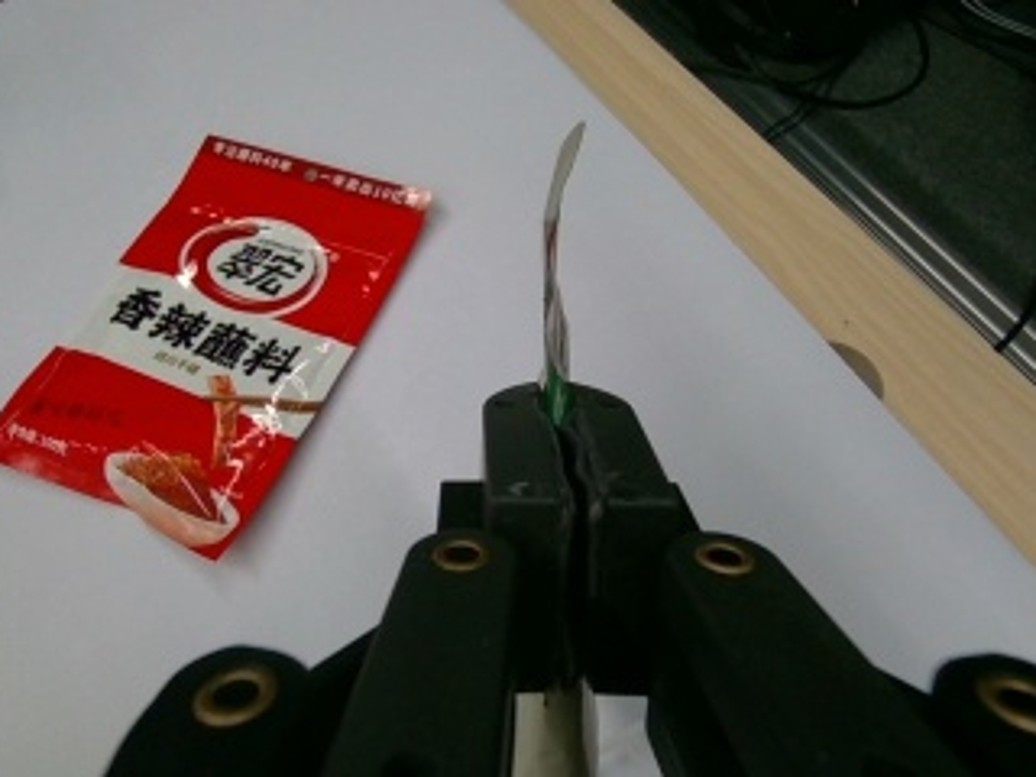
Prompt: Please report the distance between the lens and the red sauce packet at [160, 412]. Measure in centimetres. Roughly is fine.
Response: 34

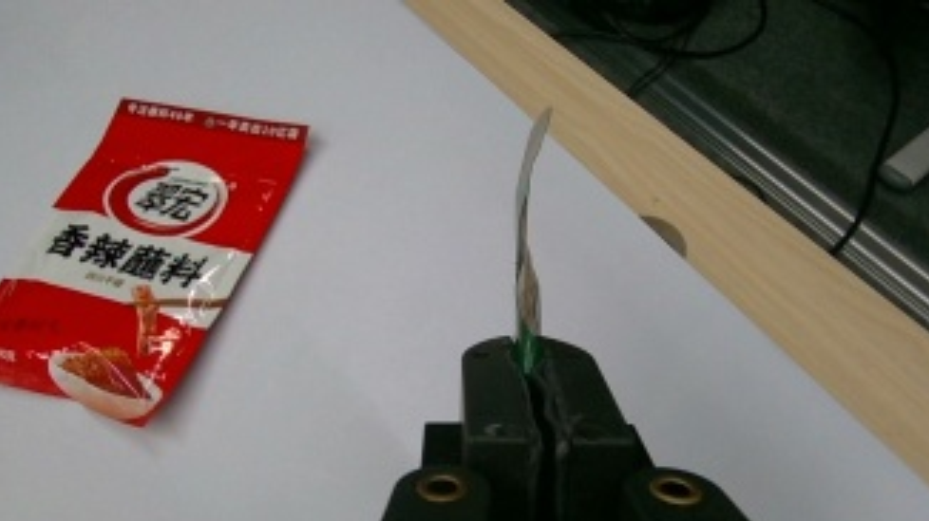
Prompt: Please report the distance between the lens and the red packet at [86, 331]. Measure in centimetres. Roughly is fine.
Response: 36

